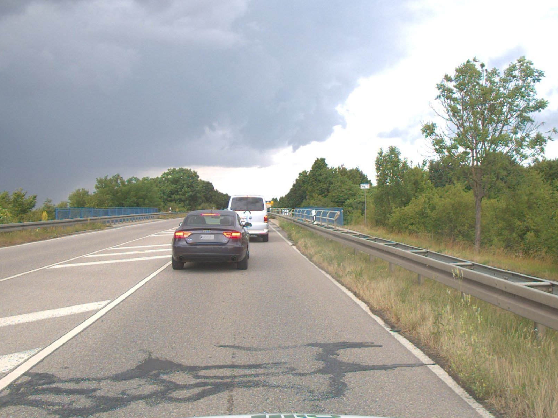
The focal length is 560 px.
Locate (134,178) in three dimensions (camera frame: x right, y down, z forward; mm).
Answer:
(-18018, -3666, 69546)

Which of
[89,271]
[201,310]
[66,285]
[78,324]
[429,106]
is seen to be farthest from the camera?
[429,106]

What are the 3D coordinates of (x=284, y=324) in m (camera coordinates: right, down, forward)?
(0.07, 1.44, 7.35)

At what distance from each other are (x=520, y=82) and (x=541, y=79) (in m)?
0.84

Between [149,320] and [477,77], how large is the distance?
1483 cm

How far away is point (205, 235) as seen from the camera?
42.0 ft

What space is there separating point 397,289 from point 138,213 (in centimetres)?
4978

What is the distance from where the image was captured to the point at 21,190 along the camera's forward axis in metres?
33.3

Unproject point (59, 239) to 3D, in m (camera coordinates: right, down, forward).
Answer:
(-10.13, 1.34, 25.72)

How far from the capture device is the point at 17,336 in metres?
6.55

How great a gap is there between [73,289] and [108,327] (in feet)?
11.6

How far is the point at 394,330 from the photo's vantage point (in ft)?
23.0

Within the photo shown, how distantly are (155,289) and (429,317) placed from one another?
523 centimetres

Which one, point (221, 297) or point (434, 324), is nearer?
point (434, 324)

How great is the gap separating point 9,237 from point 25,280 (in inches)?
437

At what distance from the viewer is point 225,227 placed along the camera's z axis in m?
12.8

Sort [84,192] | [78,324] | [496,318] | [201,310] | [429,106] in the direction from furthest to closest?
[84,192]
[429,106]
[201,310]
[78,324]
[496,318]

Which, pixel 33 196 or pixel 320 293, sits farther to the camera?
pixel 33 196

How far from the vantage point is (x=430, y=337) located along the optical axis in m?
6.32

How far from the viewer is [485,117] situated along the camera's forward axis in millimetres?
18819

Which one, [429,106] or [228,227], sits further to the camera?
[429,106]

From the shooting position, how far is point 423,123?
66.1 ft

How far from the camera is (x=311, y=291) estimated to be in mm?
10072
